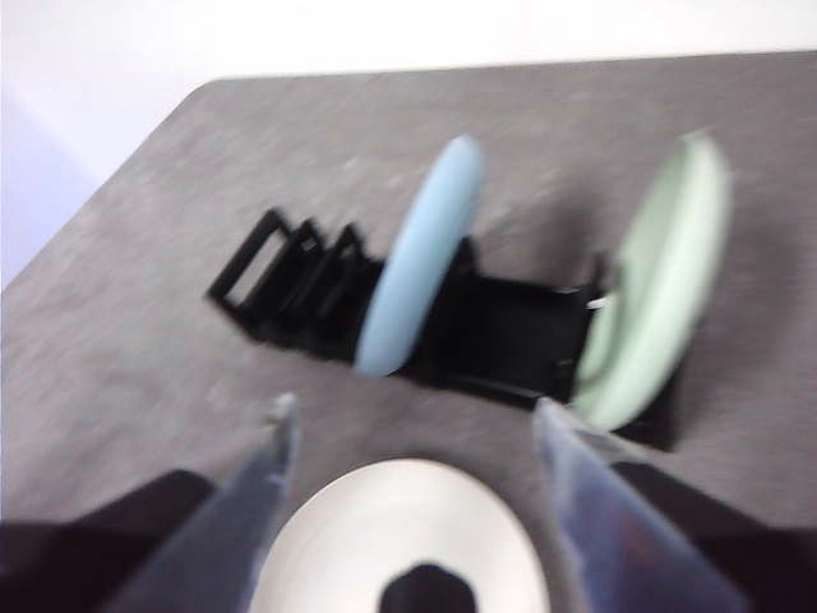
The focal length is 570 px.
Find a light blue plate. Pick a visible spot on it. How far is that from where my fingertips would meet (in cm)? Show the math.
Where the fingertips would meet: pixel (418, 415), depth ≈ 13.4 cm
Light blue plate: pixel (438, 222), depth ≈ 34.6 cm
Ahead = object depth - fingertip depth = 34.6 - 13.4 = 21.2 cm
Right of the fingertips ≈ 1.2 cm
Down from the fingertips ≈ -7.5 cm
Straight-line distance = √(ahead² + right² + down²) = √(21.2² + 1.2² + (-7.5)²) = 22.5 cm
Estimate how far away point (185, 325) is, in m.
0.636
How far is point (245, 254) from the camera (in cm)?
55.6
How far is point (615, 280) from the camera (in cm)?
45.9
